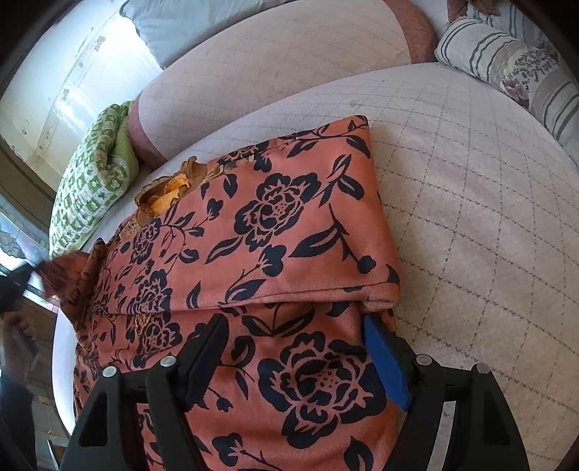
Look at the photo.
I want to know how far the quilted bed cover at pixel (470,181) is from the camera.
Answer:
Approx. 10.1 cm.
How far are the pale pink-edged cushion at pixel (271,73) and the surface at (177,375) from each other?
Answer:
Approx. 44.8 cm.
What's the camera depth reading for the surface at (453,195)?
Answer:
Approx. 10.5 cm.
